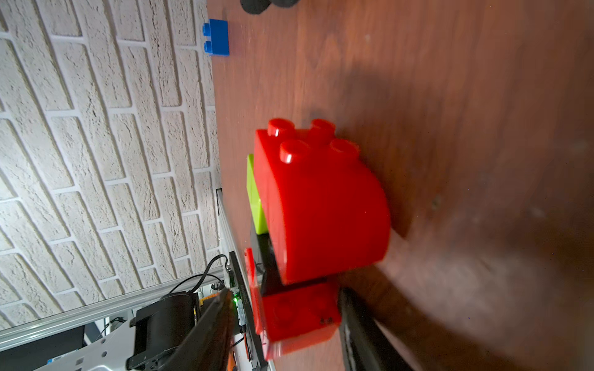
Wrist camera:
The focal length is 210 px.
- How far away from the fingertips is the bottom red brick near 295,315? Reply in plain English.
- The bottom red brick near 295,315 is 1.3 cm away.
